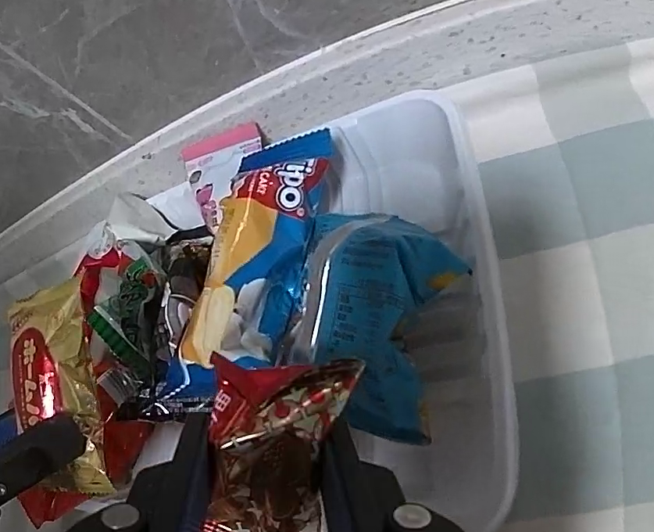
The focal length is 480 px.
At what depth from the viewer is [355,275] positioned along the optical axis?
0.541 ft

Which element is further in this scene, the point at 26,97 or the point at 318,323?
the point at 26,97

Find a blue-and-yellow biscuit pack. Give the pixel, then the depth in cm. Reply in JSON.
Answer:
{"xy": [253, 248], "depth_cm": 18.9}

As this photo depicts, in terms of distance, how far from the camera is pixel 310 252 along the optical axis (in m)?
0.181

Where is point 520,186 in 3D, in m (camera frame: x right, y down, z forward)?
(0.088, -0.036, 0.201)

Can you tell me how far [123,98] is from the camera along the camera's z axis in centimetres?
24.4

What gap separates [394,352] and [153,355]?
12.0 cm

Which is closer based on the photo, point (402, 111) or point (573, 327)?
point (573, 327)

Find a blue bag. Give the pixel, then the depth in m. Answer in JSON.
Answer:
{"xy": [372, 310], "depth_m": 0.159}

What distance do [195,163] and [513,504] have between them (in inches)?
8.97

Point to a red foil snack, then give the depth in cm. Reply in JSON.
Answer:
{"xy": [270, 451], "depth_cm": 10.4}

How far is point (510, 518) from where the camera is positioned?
0.146 meters

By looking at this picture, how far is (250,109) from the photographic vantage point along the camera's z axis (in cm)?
24.1

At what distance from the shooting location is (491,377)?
147mm

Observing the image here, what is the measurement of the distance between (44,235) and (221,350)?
25.7 centimetres

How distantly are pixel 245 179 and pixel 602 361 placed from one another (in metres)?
0.164

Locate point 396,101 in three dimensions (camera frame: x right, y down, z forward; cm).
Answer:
(3.5, -7.8, 21.9)

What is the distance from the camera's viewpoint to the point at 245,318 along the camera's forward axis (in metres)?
0.177

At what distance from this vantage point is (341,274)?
168 mm
